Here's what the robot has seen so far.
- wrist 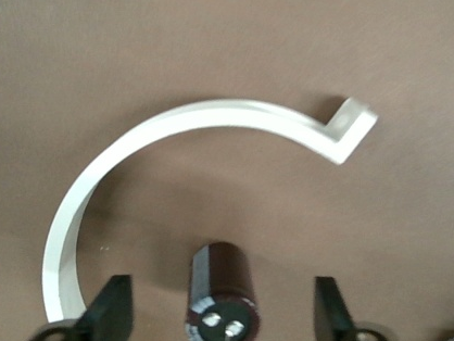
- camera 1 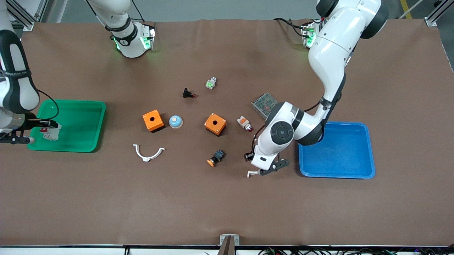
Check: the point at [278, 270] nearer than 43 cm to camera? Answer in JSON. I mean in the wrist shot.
{"result": true}
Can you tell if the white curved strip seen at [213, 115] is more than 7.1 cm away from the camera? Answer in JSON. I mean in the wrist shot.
{"result": true}
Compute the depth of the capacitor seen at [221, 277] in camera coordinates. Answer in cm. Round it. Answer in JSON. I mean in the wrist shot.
{"result_cm": 18}
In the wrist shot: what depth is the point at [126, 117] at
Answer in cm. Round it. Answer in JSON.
{"result_cm": 19}
